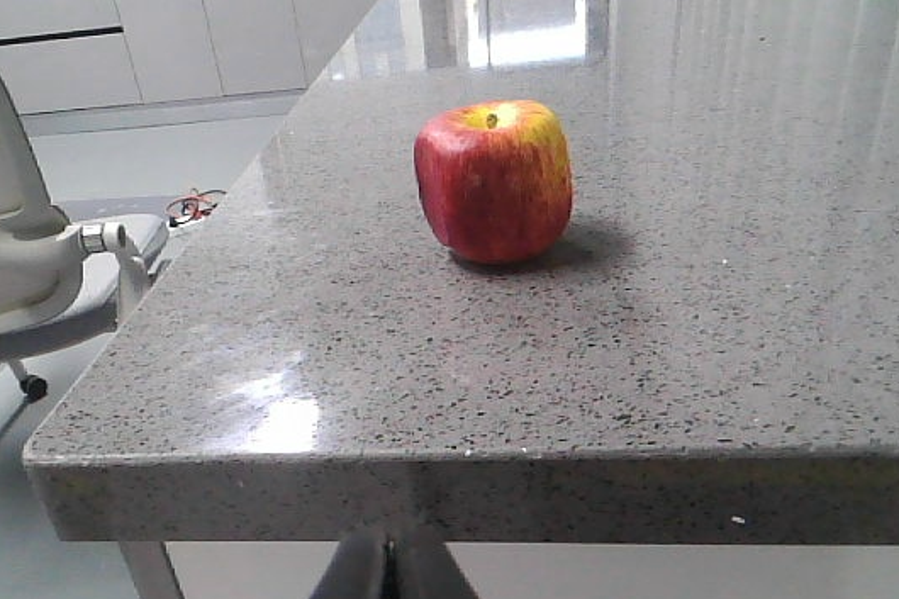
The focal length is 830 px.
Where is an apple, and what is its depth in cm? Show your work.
Position in the image: (491, 160)
Edges: (483, 104), (507, 262)
Size in the image = sqrt((507 - 483)**2 + (262 - 104)**2) = 160 px
Actual size ~ 7.2 cm
Distance from the camera = focal length * actual size / size in the image = 830 * 7.2 / 160 = 37.4 cm
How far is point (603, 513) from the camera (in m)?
0.263
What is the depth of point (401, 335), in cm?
33.8
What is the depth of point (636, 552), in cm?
27.0
